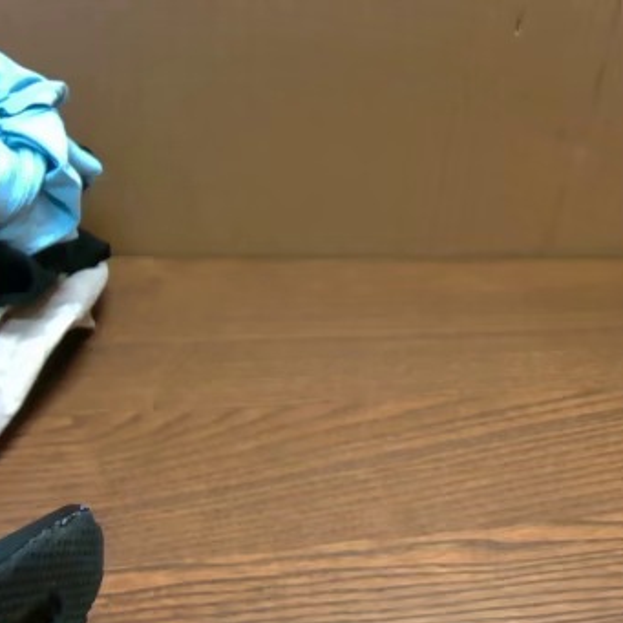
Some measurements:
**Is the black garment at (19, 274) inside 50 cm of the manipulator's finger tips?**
Yes

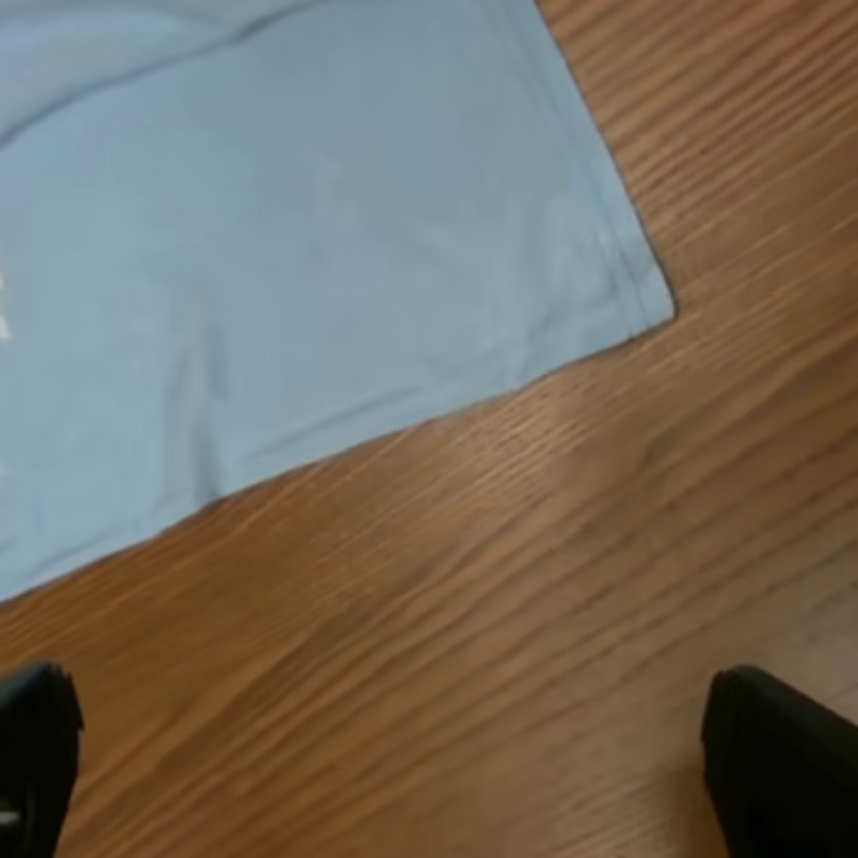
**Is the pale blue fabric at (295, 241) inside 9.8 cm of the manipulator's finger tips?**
No

